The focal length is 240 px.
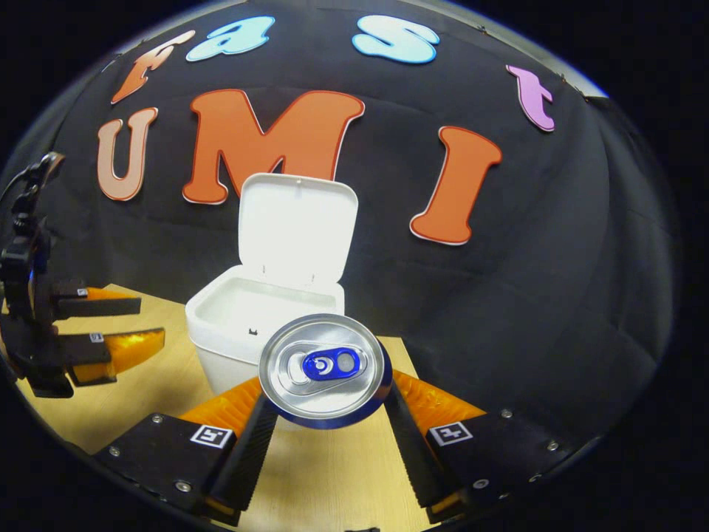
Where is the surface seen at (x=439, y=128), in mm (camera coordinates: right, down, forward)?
(182, -313, 381)

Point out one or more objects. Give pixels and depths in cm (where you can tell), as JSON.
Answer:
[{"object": "blue pop can", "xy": [324, 369], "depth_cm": 10.0}, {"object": "bin", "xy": [255, 332]}]

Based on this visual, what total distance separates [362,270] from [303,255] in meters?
0.191

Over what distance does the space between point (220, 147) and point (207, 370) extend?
45.3 centimetres

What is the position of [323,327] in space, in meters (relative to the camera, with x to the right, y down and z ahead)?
(-0.015, 0.035, 0.114)

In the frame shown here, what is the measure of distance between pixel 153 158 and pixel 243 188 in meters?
0.307

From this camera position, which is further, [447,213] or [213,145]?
[447,213]

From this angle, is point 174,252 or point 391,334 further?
point 391,334

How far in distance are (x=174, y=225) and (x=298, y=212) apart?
36.4 centimetres

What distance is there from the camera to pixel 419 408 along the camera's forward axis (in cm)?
8.8

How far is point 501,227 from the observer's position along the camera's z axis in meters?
0.514

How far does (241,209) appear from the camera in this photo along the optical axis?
0.354m

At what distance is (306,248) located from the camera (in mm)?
398

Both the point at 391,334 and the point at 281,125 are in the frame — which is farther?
the point at 391,334

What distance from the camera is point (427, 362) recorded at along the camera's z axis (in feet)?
2.207

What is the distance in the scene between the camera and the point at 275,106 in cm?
32.6

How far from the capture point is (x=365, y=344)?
110mm

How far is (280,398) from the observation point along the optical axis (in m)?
0.093
